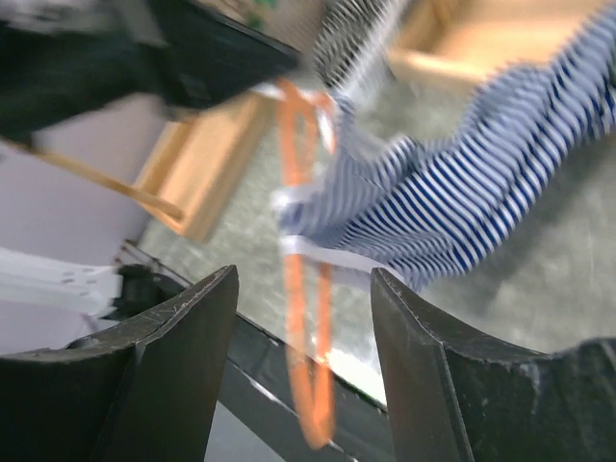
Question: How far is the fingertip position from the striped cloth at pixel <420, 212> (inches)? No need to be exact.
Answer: 10 in

